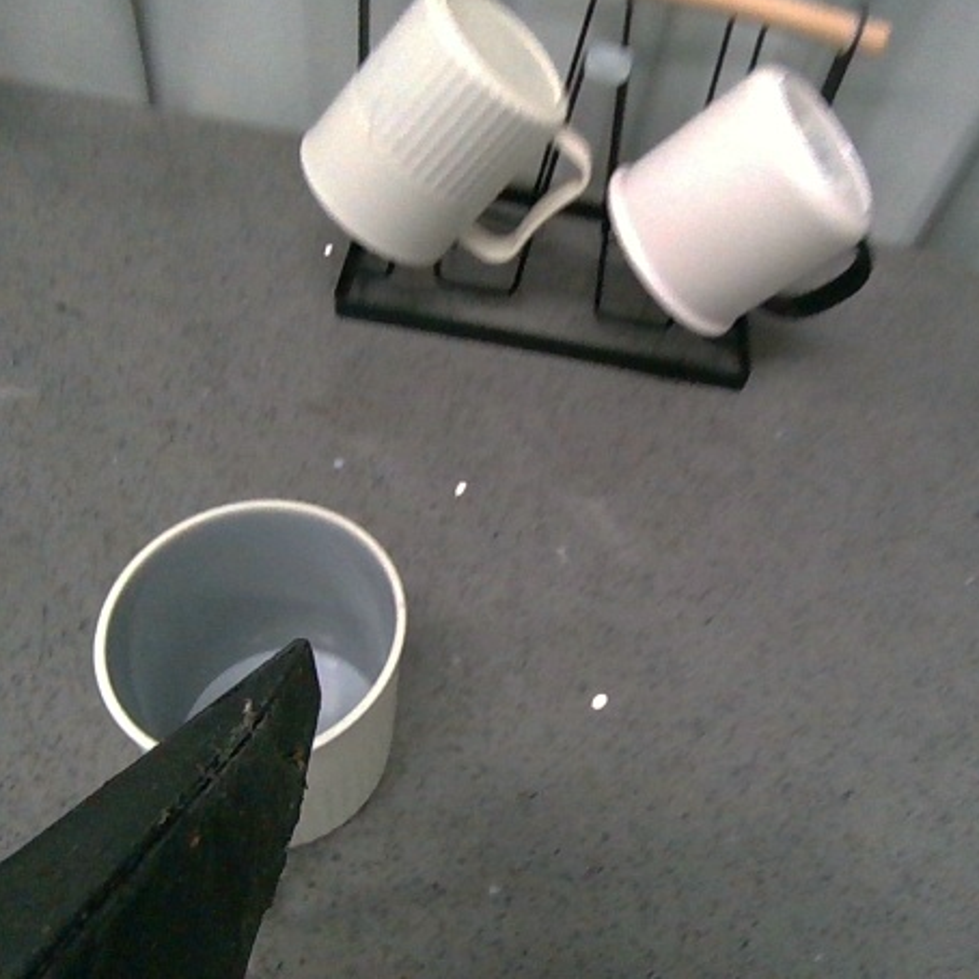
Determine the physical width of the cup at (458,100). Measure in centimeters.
It's about 10.5 cm across.
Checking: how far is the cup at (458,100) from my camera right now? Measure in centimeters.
33.5 cm.
